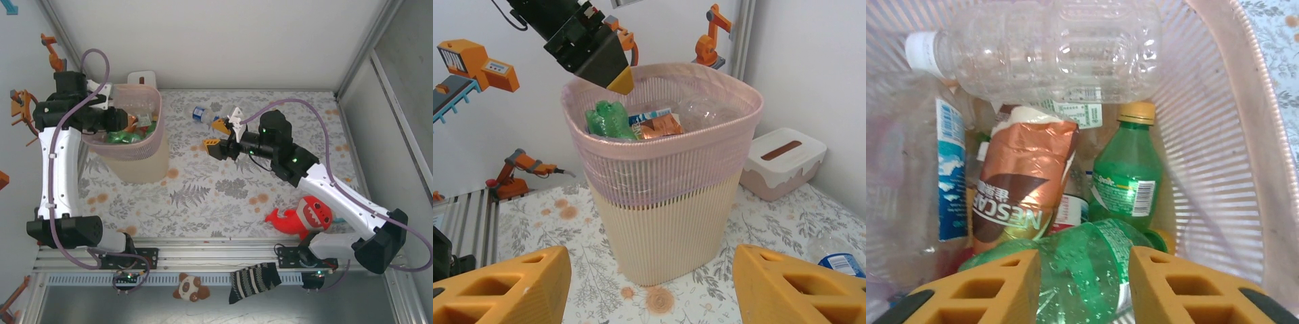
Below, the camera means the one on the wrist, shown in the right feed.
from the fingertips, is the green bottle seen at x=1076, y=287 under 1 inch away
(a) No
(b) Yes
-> a
